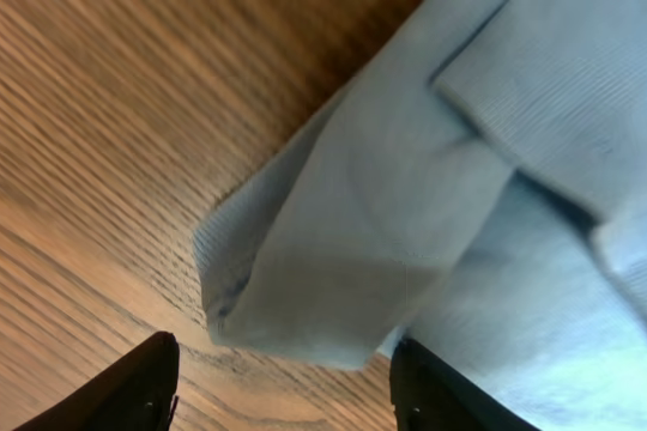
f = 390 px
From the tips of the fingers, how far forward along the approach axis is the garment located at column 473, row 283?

0.010 m in the pointing direction.

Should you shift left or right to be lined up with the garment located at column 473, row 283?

My answer: right.

